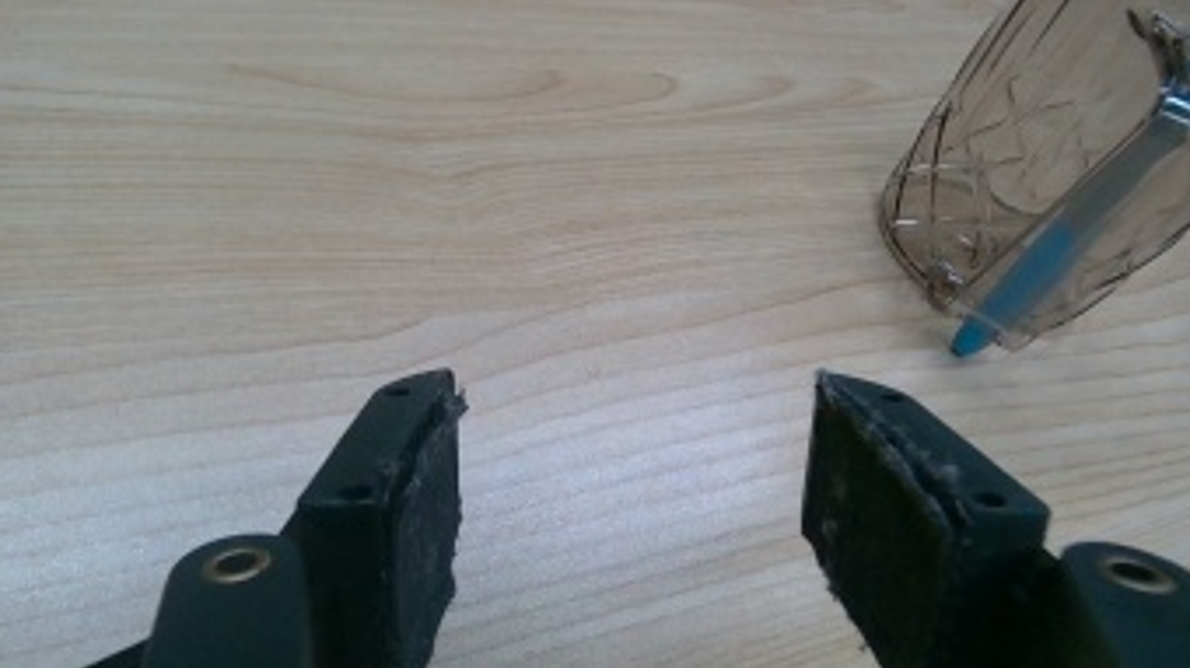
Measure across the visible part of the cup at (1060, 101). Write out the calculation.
Actual size ≈ 6.9 cm
Endpoints: (999, 23), (1170, 244)
Apparent size = √((1170 - 999)² + (244 - 23)²) = 279 px
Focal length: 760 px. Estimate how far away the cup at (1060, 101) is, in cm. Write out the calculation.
Distance = focal length · actual size / apparent size = 760 · 6.9 / 279 = 18.8 cm
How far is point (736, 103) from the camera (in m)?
0.26
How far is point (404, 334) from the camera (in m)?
0.17
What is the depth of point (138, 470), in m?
0.14
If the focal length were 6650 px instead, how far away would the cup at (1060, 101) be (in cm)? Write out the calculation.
Distance = focal length · actual size / apparent size = 6650 · 6.9 / 279 = 164.5 cm
